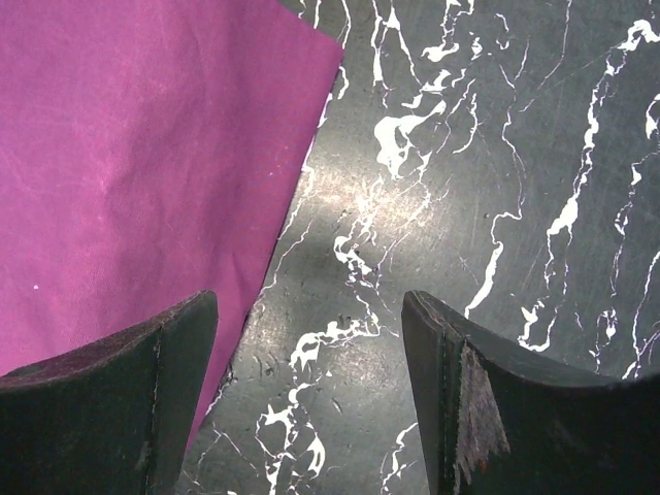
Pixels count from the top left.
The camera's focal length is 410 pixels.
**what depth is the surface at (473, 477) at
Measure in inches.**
3.2 in

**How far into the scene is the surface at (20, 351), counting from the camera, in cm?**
20.6 cm

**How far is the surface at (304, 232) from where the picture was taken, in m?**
0.266 m

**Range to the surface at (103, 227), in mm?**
196 mm

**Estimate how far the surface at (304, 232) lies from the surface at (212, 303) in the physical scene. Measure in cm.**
12.9 cm

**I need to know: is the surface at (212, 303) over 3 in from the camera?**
yes

